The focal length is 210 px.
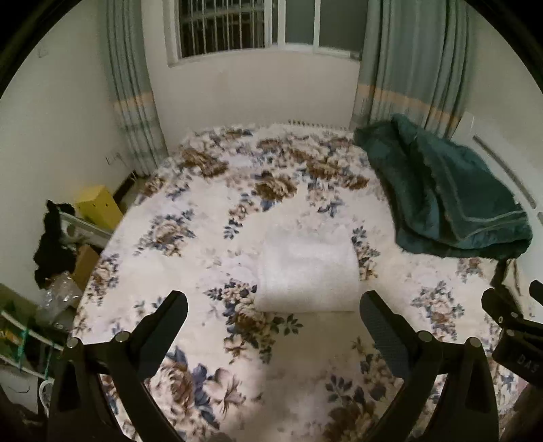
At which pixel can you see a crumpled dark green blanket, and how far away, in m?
(441, 193), 0.452 m

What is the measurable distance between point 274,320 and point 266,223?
1.001 ft

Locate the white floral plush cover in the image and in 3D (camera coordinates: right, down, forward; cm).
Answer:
(190, 238), at (-26.0, 2.6, 61.1)

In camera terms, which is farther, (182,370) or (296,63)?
(296,63)

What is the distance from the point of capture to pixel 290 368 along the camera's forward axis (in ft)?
1.240

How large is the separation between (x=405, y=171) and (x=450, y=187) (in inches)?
8.03

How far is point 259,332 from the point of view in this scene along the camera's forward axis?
0.435 m

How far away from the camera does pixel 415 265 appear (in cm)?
55.4

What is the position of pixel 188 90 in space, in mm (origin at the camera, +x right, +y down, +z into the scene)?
(-619, -1011, 1174)

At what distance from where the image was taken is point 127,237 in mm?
624

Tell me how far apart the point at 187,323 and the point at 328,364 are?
1.124 feet

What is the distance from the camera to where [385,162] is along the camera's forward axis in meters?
0.723

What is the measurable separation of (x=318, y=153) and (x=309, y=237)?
0.491 meters

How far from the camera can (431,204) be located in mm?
482

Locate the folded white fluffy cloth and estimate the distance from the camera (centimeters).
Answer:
[307, 272], 54.5 centimeters

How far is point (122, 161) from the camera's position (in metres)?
1.421

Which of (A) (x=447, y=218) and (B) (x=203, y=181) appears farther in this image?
(B) (x=203, y=181)

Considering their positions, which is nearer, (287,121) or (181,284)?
(181,284)

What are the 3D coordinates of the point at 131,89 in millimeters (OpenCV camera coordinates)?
(-1044, -1023, 986)

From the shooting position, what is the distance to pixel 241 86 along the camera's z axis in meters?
1.157

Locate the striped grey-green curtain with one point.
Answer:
(410,57)
